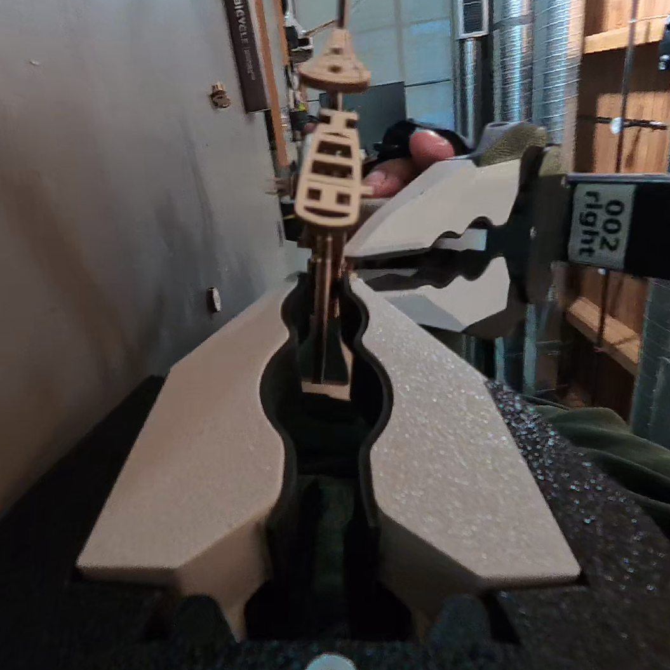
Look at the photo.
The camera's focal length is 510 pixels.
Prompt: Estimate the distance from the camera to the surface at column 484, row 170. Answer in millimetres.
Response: 186 mm, roughly.

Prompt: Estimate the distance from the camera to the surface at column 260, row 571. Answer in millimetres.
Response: 72 mm, roughly.

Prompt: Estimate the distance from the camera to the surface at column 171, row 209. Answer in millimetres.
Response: 185 mm, roughly.

